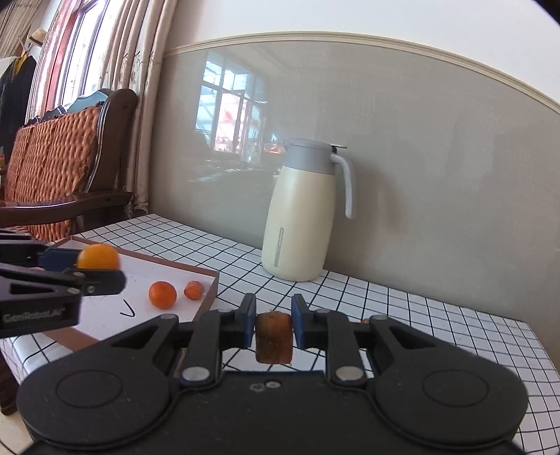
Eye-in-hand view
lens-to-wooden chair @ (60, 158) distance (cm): 69.2
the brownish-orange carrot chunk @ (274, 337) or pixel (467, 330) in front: brownish-orange carrot chunk @ (274, 337)
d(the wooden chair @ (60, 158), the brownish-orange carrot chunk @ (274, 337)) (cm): 104.1
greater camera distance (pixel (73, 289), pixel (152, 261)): pixel (152, 261)
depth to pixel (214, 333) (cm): 7.9
